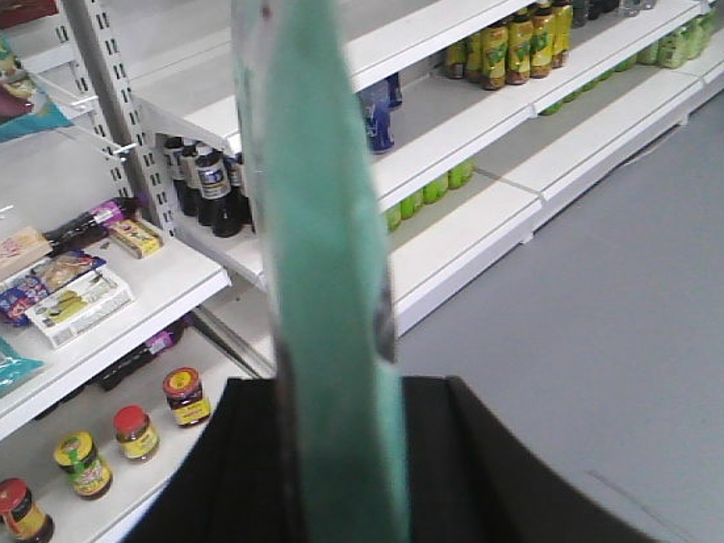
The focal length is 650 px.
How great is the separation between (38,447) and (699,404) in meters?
1.350

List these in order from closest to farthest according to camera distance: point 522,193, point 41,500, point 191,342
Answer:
point 41,500, point 191,342, point 522,193

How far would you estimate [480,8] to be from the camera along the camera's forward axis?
139.4 centimetres

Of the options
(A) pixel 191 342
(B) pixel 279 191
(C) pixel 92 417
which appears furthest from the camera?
(A) pixel 191 342

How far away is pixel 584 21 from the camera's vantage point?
79.03 inches

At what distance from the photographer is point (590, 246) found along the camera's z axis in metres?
1.854

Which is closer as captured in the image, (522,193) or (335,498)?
(335,498)

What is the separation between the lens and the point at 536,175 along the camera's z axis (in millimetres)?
1852

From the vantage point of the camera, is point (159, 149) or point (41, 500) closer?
point (41, 500)

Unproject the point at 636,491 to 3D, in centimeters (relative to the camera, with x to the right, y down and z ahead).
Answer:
(52.5, 42.1, 128.8)

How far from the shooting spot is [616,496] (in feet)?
4.212

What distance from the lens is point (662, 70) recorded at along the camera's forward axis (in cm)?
226.2

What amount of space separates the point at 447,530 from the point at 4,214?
1.262m

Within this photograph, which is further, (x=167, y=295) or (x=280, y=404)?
(x=167, y=295)

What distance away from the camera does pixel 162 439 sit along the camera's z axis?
1.240 meters

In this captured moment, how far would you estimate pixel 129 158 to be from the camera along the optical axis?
1.305m

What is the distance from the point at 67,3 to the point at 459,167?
1.055 metres

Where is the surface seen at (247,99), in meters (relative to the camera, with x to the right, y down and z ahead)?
(-0.014, -0.022, 0.081)

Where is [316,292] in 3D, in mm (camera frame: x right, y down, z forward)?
(-5, 2, 73)

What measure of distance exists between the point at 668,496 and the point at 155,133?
121.0cm

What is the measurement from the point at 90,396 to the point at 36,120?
596 millimetres

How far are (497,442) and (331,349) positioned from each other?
0.033 m

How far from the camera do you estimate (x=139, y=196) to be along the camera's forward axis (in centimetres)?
135.6
